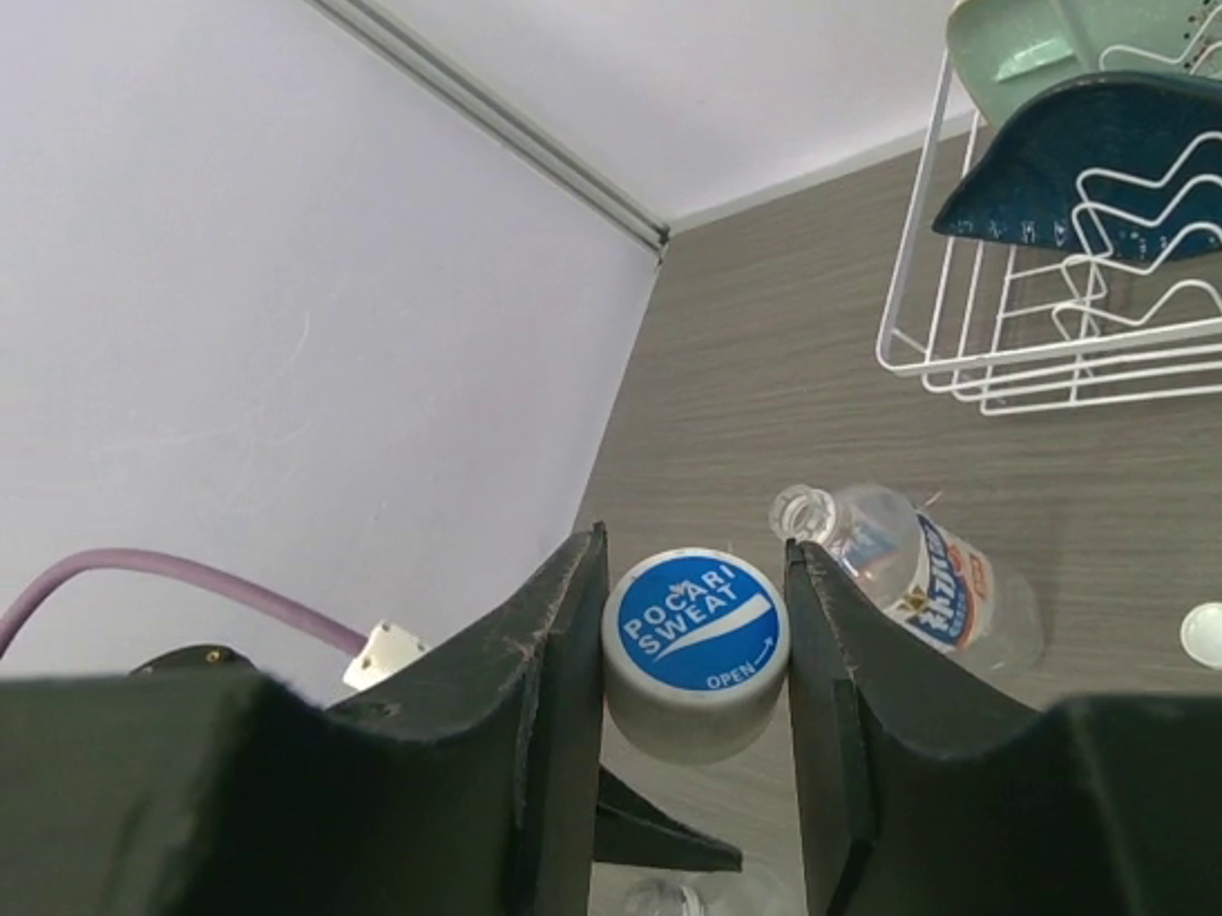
Q1. The white bottle cap at [698, 624] is staying where it is; to get the labelled bottle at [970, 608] there, must it go farther from the camera or closer to it?
A1. closer

Q2. To reach the white bottle cap at [698, 624], does the labelled bottle need to go left or right, judging by the image?
A2. left

Q3. If the gripper fingers can only open to 0.5 inches, is the white bottle cap at [698, 624] narrow enough to fit between them? Reply YES or NO.
A3. NO

